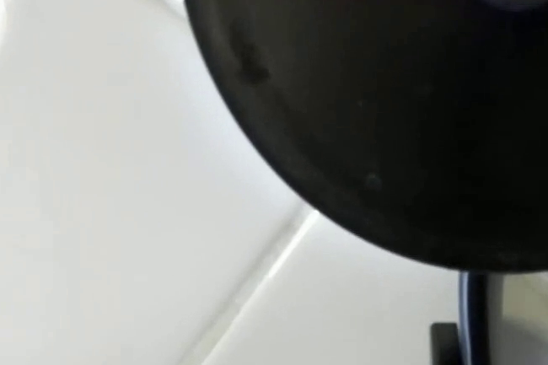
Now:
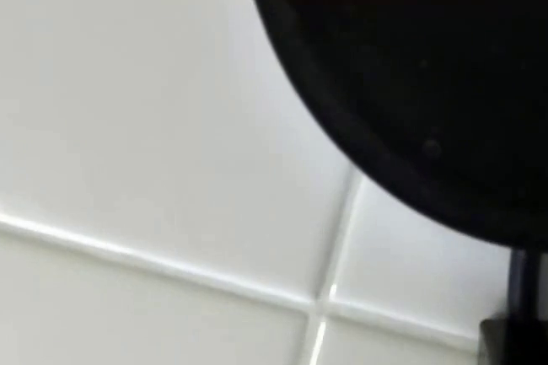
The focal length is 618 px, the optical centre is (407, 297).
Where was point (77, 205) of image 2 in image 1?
out of view
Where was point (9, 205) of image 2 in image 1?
out of view
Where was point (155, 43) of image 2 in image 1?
out of view
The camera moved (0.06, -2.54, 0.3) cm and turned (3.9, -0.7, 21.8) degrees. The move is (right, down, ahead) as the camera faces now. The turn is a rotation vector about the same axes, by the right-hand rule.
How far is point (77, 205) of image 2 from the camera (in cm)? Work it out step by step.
In image 1: out of view, so can't triangulate
Depth by eye: about 15.6 cm
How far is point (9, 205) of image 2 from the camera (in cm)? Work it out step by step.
In image 1: out of view, so can't triangulate
Depth by eye: about 15.4 cm
